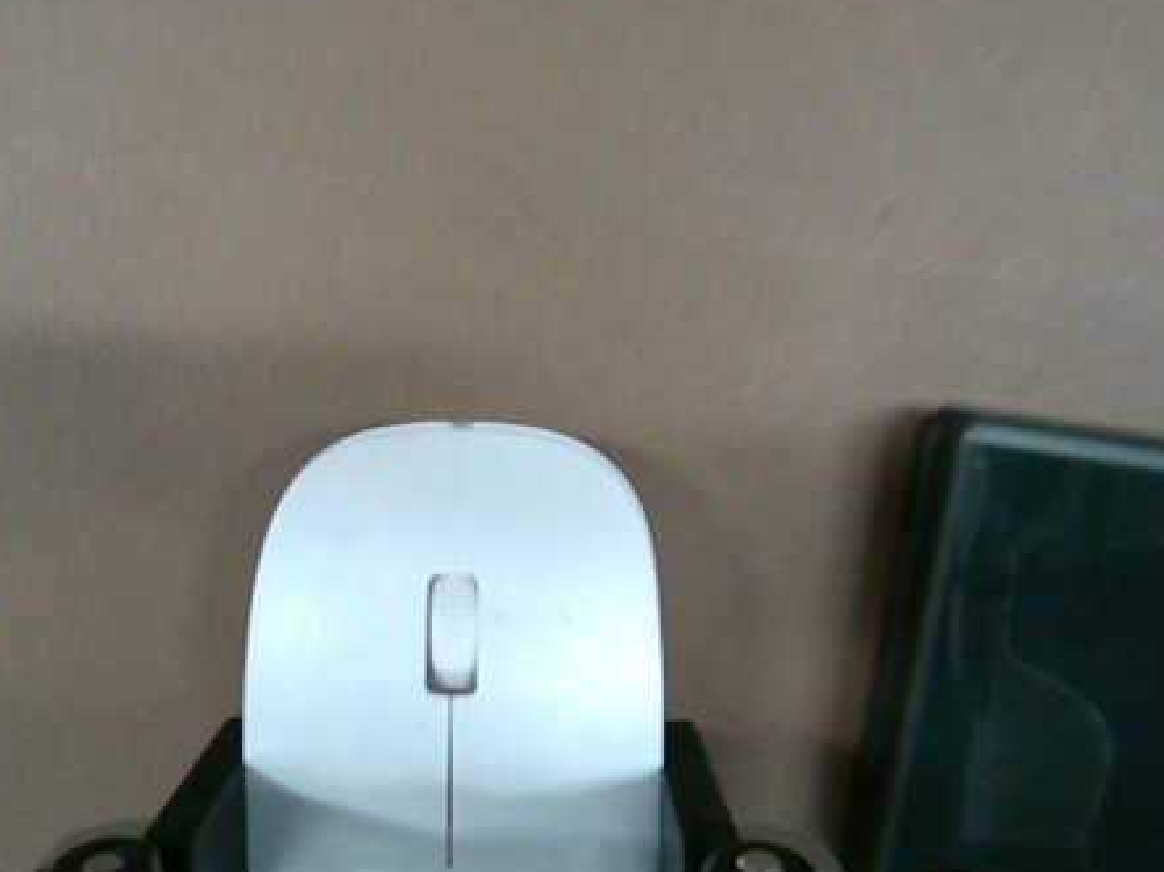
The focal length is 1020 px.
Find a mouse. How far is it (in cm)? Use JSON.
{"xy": [454, 691], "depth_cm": 13.5}
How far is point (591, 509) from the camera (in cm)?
14.0
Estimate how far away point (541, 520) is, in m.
0.14
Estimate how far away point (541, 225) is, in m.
0.15
